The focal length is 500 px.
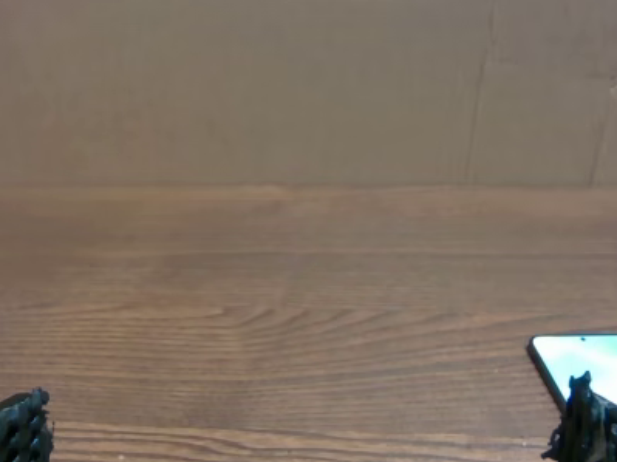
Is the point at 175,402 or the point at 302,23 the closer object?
the point at 175,402

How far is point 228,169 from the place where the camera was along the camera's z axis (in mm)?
628

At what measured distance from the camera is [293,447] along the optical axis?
0.288 m

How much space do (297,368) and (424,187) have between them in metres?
0.338

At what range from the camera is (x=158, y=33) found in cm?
56.0

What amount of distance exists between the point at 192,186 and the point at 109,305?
25.1 cm

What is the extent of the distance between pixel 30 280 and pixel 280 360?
0.260 m

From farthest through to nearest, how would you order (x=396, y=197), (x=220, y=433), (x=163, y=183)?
(x=163, y=183) > (x=396, y=197) > (x=220, y=433)

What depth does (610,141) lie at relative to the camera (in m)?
0.592

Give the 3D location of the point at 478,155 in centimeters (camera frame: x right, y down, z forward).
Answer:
(20.1, -8.9, 60.6)

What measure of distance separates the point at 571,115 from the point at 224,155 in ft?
1.324

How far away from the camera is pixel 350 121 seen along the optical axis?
0.594 m

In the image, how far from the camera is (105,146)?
621 mm

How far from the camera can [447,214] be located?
55.3 cm

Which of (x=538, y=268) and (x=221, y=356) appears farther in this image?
(x=538, y=268)

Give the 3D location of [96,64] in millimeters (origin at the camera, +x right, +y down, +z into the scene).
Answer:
(-246, -194, 577)

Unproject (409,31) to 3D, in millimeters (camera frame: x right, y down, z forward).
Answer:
(107, -214, 549)

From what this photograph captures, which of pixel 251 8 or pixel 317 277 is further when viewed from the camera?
pixel 251 8

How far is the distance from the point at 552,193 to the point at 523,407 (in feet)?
1.143

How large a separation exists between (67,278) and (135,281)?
6.7cm

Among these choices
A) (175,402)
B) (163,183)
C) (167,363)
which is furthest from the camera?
(163,183)

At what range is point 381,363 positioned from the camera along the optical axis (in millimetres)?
350

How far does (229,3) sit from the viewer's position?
0.543m
